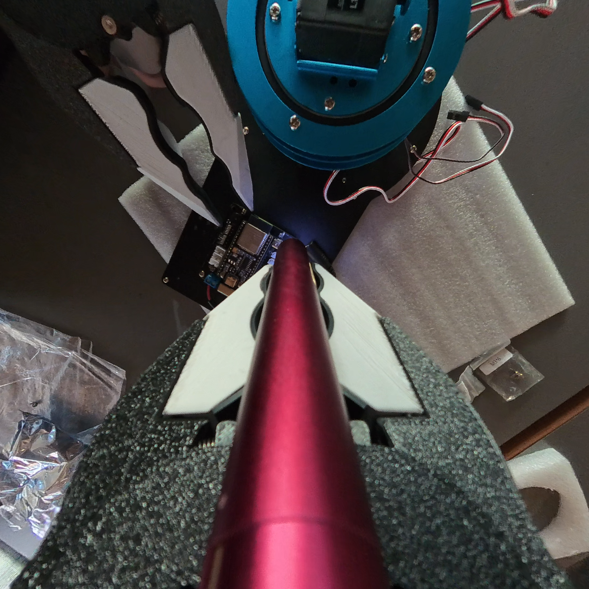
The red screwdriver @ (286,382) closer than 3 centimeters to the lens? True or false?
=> false
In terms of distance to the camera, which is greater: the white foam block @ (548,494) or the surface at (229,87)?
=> The white foam block @ (548,494) is farther.
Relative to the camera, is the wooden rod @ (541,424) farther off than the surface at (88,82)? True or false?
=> true
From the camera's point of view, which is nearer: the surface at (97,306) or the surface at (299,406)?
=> The surface at (299,406) is closer.
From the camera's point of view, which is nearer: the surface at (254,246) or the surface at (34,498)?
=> The surface at (254,246), I think.
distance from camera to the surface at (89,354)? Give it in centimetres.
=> I'd say 26.2 centimeters.
